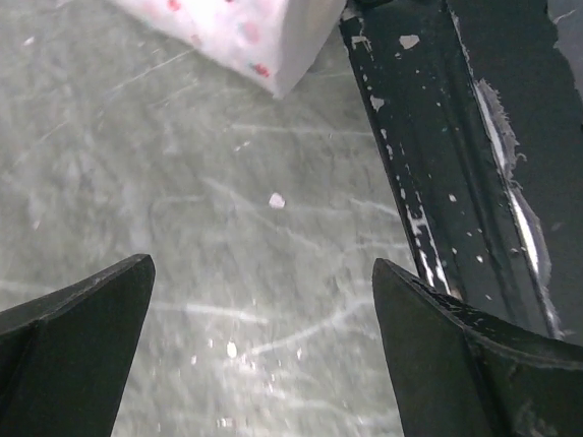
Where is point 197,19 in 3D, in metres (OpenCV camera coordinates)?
(-0.044, -0.094, 0.186)

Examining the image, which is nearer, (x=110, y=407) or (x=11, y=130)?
(x=110, y=407)

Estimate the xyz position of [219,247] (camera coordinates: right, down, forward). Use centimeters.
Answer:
(-4.9, 2.0, 27.0)

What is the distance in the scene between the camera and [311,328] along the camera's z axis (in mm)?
265

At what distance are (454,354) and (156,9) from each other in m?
0.204

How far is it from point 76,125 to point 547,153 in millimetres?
310

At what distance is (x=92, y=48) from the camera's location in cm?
27.6

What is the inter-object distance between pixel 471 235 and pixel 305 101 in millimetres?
134

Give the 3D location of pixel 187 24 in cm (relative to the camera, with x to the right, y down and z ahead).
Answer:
(-5.1, -9.6, 19.4)

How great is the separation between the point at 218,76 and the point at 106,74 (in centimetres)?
8.2

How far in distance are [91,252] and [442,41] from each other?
27.4cm

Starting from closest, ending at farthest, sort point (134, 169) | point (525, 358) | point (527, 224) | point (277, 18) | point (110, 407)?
1. point (525, 358)
2. point (110, 407)
3. point (277, 18)
4. point (527, 224)
5. point (134, 169)

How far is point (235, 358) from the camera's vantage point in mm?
272

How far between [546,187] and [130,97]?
10.81 inches

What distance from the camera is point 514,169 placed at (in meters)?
0.242

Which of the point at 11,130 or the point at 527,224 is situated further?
the point at 11,130

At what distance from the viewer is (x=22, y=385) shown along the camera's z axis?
77 millimetres

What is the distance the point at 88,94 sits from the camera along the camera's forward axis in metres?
0.278

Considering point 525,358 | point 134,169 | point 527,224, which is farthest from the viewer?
point 134,169

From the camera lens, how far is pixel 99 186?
279mm

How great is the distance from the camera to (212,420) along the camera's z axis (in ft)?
0.905

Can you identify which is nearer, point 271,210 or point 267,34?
point 267,34

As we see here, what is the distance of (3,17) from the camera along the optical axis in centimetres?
28.4
